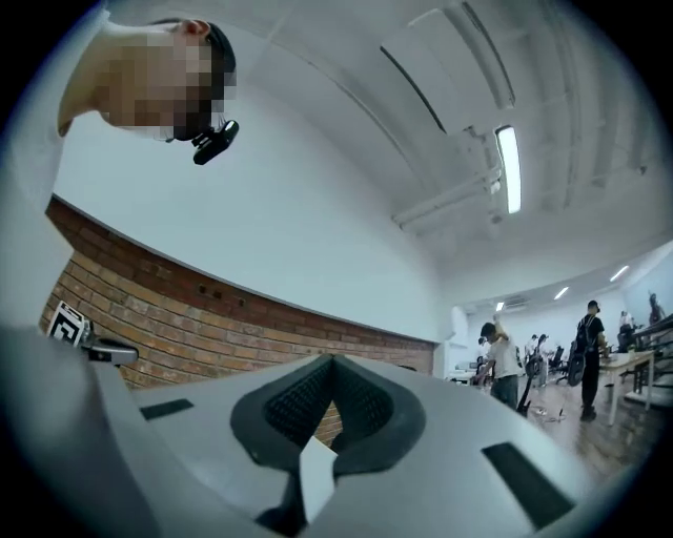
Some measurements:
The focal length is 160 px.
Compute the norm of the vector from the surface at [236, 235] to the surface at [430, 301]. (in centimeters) about 249.9cm
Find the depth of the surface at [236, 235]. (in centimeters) about 62.8cm
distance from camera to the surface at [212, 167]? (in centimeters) about 58.2cm
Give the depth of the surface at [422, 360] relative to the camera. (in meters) about 1.937m
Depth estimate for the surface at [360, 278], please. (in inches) about 45.2in
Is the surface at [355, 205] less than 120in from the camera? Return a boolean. true
